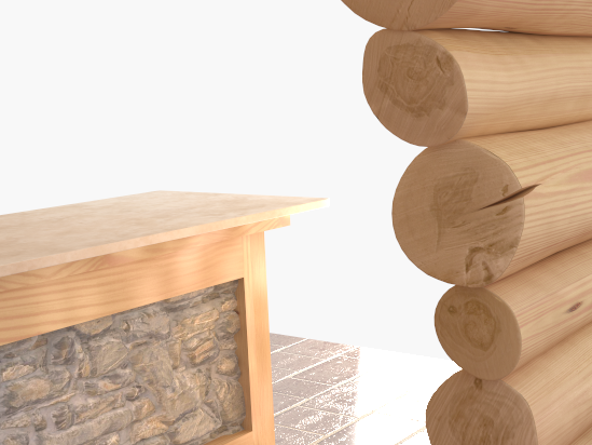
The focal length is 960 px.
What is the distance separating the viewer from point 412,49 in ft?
8.91

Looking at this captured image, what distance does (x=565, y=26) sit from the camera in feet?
10.8

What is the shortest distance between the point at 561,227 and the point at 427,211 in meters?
0.44

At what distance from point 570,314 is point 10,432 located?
2.07 metres

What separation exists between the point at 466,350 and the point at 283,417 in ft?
8.06

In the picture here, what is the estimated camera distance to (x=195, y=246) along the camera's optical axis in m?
4.09

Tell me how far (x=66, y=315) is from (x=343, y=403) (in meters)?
2.26

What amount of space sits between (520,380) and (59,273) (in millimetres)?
1691

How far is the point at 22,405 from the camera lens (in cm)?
355

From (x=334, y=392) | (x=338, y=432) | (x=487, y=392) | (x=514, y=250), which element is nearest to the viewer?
(x=514, y=250)

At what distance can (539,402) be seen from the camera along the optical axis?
301 centimetres

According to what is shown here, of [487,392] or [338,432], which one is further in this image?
[338,432]

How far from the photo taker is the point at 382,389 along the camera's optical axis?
5.67 m

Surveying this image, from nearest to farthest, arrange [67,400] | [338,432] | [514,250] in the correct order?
[514,250] → [67,400] → [338,432]

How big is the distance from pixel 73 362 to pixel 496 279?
1.74 m

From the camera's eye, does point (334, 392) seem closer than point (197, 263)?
No

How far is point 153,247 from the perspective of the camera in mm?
3900

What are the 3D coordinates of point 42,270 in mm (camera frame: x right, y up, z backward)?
(-909, -173, -3481)

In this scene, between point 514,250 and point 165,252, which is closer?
point 514,250

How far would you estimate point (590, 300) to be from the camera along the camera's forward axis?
3309mm

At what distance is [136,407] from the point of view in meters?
4.02

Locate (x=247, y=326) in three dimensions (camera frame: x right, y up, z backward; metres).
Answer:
(-0.22, -0.48, -4.45)

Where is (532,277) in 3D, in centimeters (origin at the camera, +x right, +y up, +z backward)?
(78, -18, -311)
